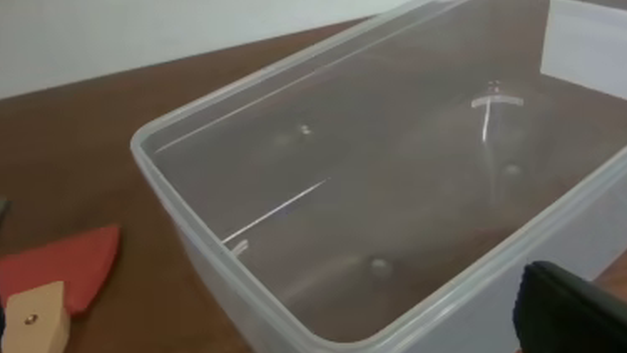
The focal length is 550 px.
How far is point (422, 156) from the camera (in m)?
0.395
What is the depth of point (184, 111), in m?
0.309
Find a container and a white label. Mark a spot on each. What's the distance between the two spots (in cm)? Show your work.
Container: at (479, 139), depth ≈ 40.0 cm
White label: at (607, 44), depth ≈ 36.5 cm
Gap in the image plane ≈ 10.0 cm
Depth gap = 40.0 − 36.5 = 3.5 cm
Distance = √(gap in the image plane² + depth gap²) = √(10.0² + 3.5²) = 10.6 cm
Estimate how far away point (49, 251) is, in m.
0.378
